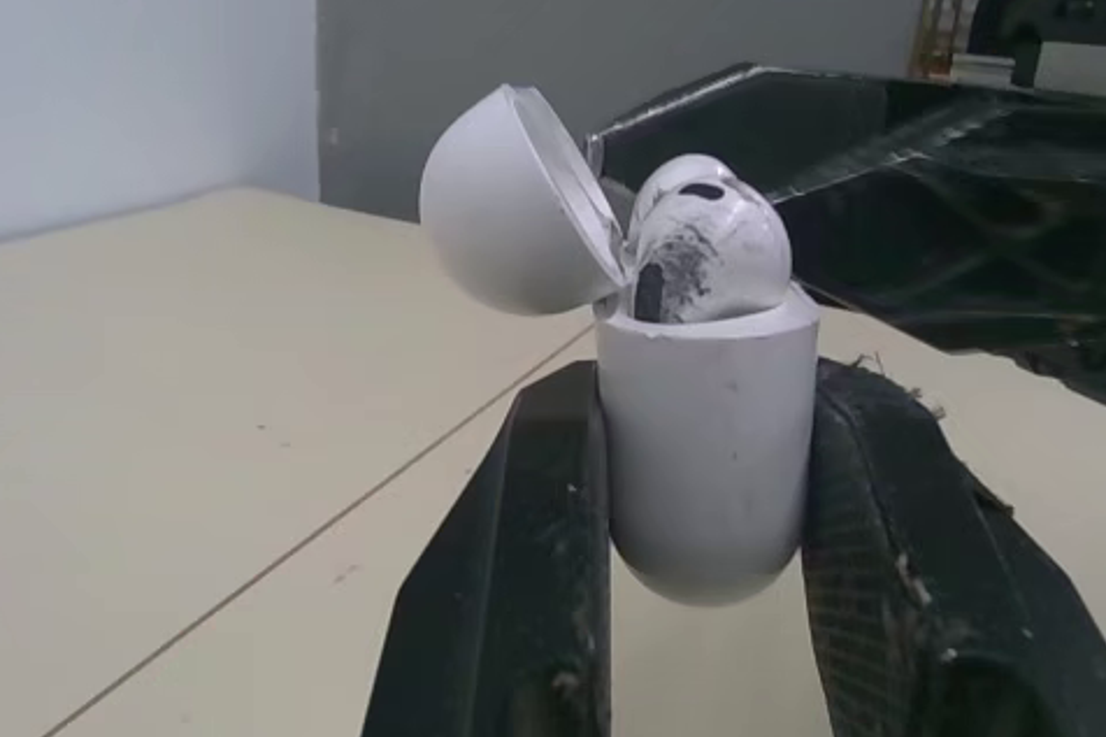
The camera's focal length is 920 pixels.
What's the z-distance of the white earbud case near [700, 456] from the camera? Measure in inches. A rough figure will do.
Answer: 3 in
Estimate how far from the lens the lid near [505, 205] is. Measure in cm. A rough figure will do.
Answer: 8 cm
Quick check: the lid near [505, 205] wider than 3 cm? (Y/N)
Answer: N
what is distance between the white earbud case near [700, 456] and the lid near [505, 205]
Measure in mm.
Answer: 27 mm
